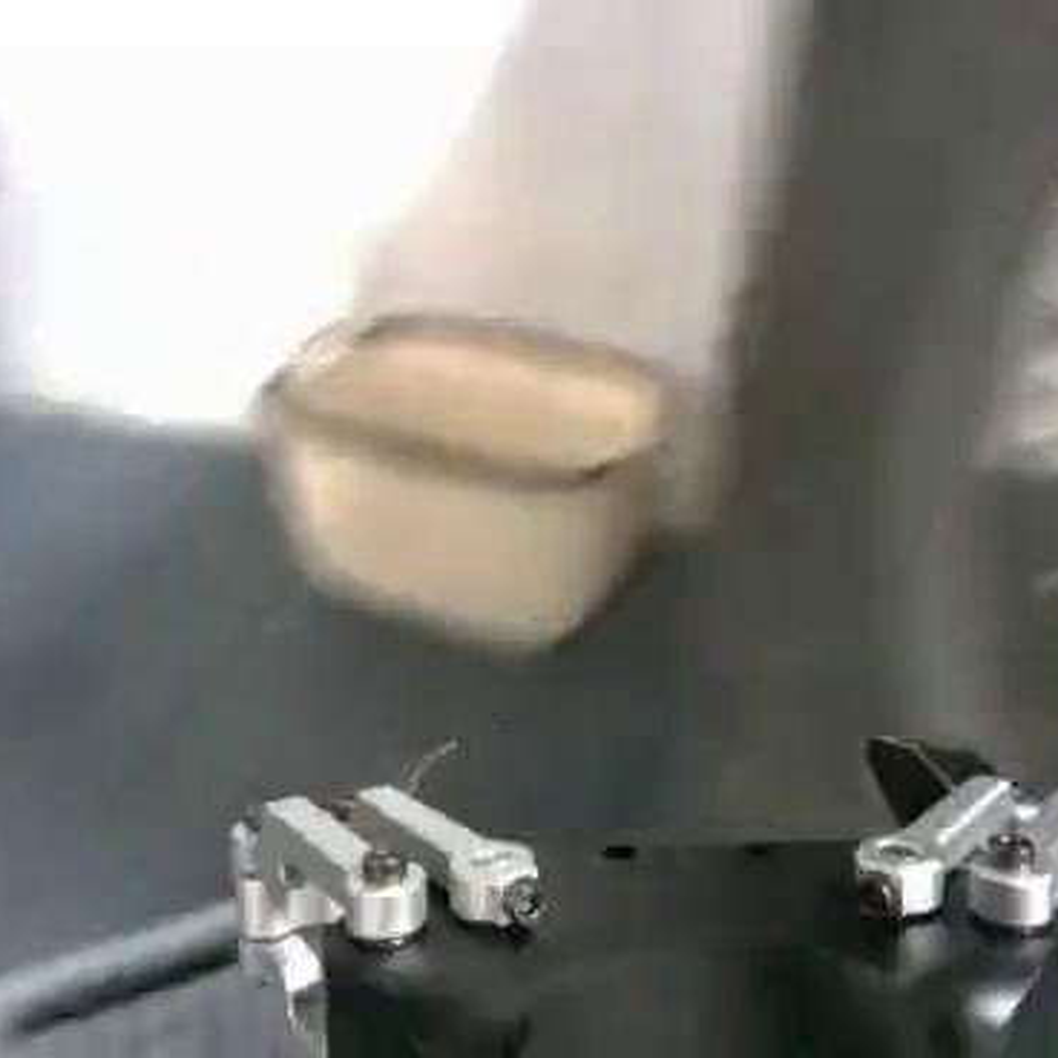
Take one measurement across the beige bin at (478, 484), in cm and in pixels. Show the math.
Physical size ≈ 36.6 cm
Edge pixels: (416, 617), (489, 324)
Size in the image = sqrt((489 - 416)^2 + (617 - 324)^2) = 302 px
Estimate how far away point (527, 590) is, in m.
1.028
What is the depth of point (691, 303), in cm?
109.4
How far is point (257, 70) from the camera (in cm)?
103.7
